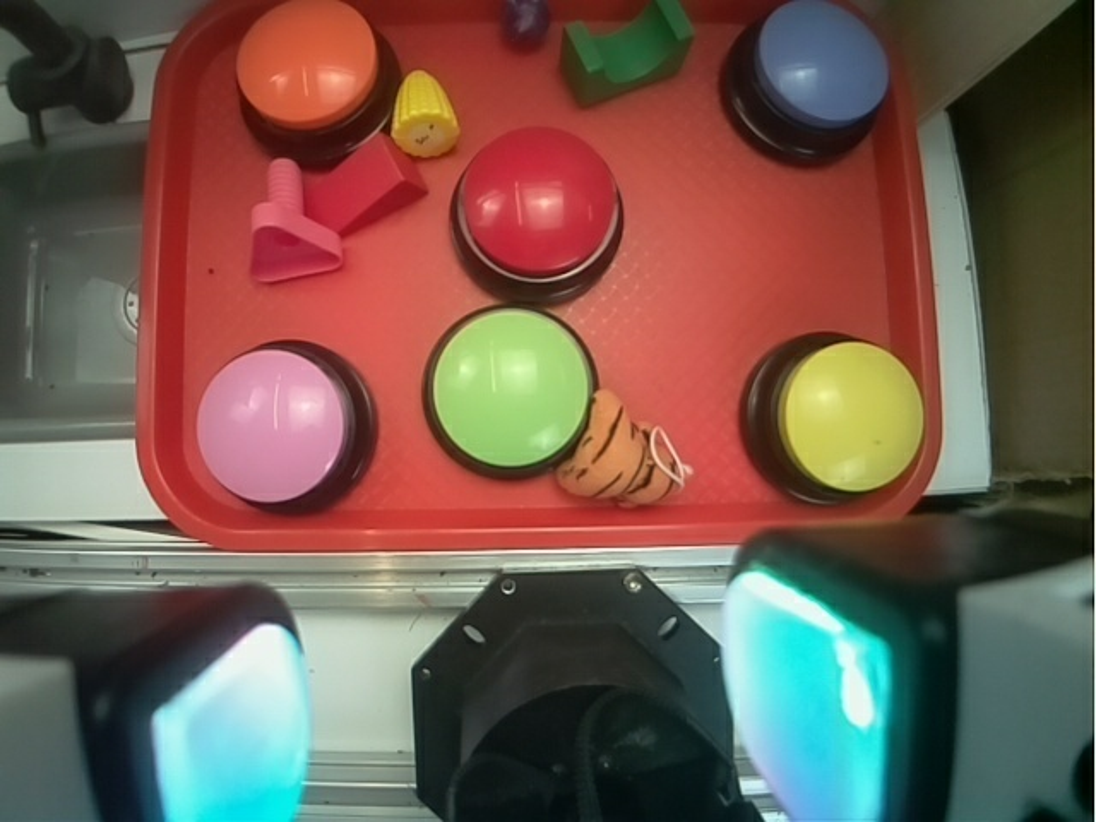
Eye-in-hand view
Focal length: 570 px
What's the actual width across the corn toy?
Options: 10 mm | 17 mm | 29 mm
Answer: 29 mm
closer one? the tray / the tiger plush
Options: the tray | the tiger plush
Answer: the tiger plush
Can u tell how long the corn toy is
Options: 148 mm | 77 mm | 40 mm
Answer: 40 mm
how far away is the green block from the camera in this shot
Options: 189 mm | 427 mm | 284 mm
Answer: 284 mm
